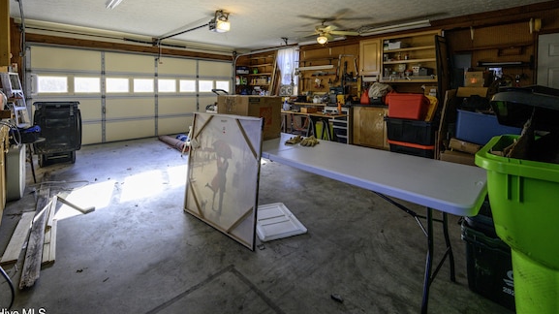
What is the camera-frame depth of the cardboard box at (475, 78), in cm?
448.0
